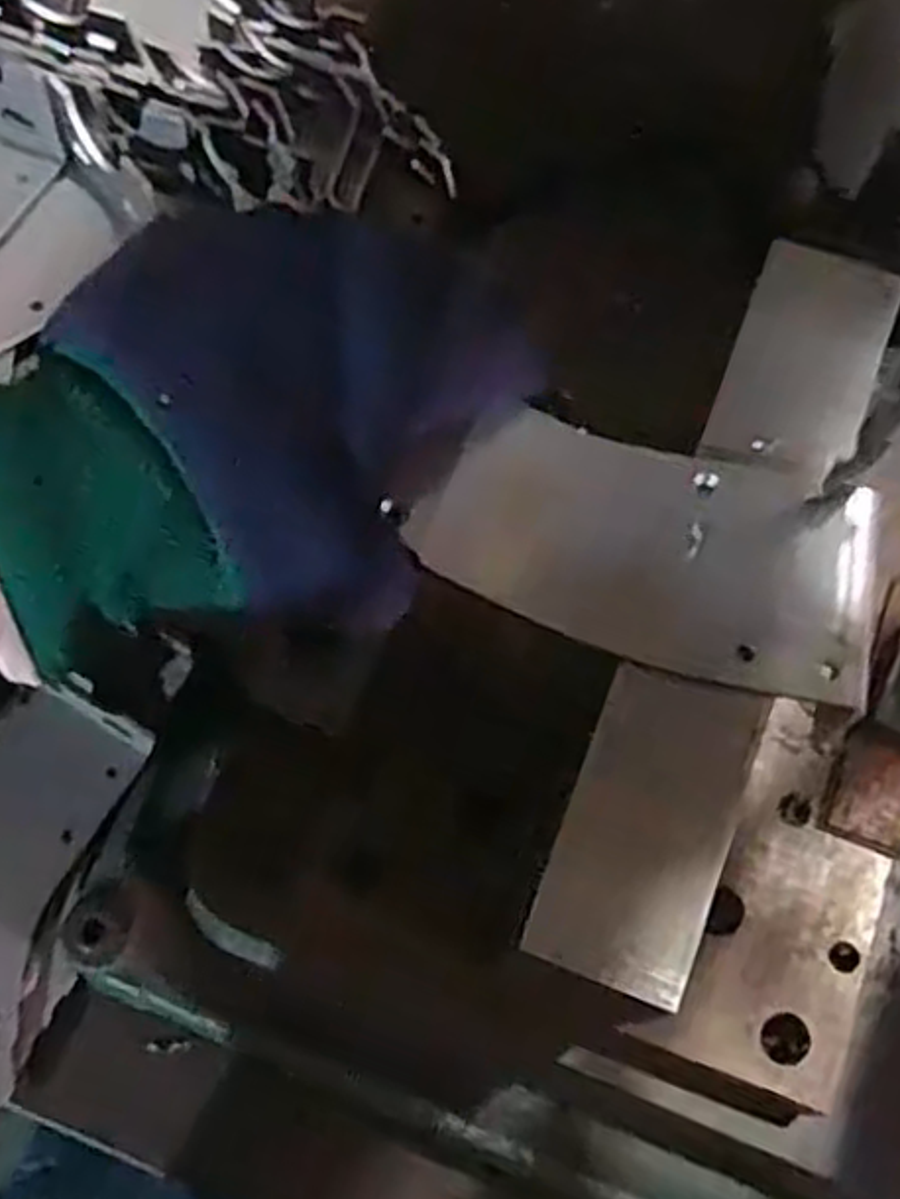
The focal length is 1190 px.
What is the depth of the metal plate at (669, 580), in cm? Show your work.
Edge pixels: (409, 519), (872, 628)
Physical size ≈ 12.2 cm
Size in the image = √((872 - 409)² + (628 - 519)²) = 476 px
Depth = focal length · physical size / size in the image = 1190 · 12.2 / 476 = 30.5 cm
